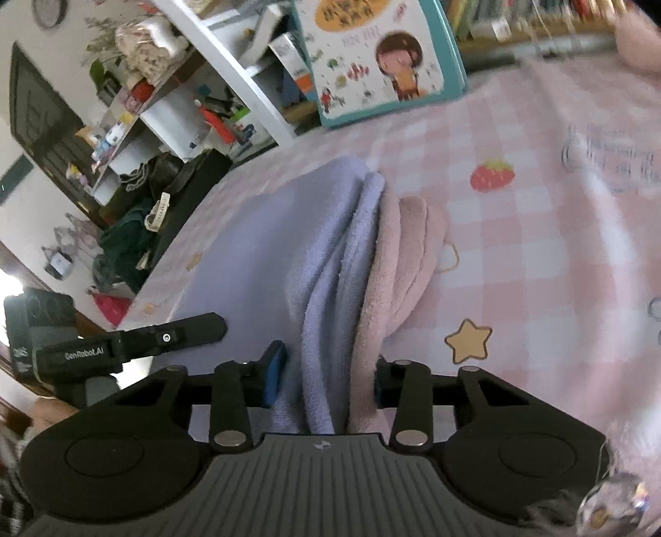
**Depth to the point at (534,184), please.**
I'd estimate 17.1 centimetres.

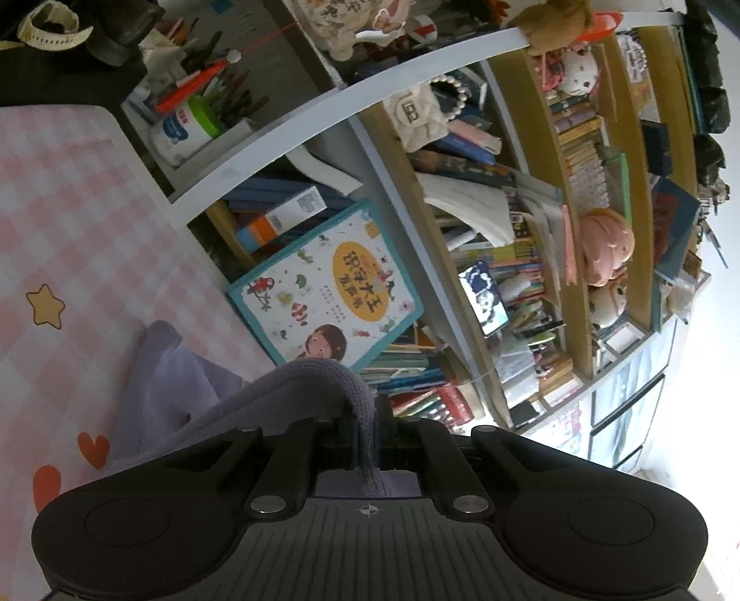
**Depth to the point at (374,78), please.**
I'd estimate 38.3 centimetres.

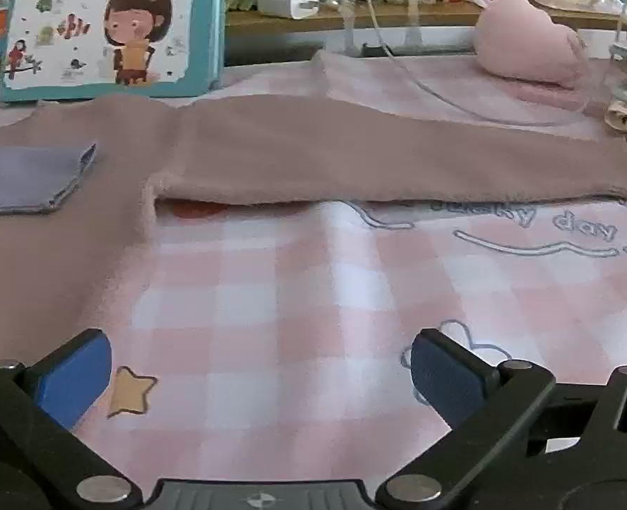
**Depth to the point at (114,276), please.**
I'd estimate 22.1 centimetres.

